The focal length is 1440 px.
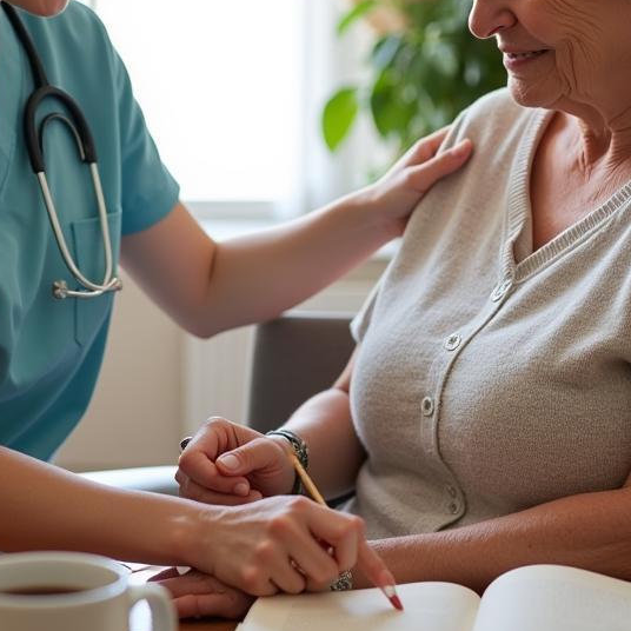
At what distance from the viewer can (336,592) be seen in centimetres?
118

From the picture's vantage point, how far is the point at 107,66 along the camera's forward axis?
5.88 ft

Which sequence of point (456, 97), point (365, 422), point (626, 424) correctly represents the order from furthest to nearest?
point (456, 97)
point (365, 422)
point (626, 424)

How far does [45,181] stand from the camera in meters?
1.57

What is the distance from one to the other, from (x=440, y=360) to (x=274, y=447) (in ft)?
0.68

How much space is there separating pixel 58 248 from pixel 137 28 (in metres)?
2.86

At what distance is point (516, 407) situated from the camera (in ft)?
4.69

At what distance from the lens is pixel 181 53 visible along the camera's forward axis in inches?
172

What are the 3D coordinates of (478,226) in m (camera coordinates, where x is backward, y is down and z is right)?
(-1.67, -0.10, 0.19)

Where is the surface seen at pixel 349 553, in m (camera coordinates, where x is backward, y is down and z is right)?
(-1.14, 0.18, 0.03)

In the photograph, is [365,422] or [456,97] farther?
[456,97]

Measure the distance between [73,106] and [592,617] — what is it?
91cm

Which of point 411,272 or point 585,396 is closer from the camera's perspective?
point 585,396

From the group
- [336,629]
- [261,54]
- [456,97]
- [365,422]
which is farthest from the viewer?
[261,54]

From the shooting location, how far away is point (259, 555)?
1.15 m

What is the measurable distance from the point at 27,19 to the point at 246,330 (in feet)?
7.73

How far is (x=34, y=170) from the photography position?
1.58 m

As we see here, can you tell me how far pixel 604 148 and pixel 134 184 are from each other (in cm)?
60

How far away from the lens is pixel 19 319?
1.53m

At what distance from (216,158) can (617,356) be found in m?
3.15

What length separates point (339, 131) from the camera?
4005 mm

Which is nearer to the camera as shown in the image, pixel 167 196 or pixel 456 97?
pixel 167 196

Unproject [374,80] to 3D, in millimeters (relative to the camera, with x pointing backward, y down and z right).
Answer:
(-3856, -631, 160)
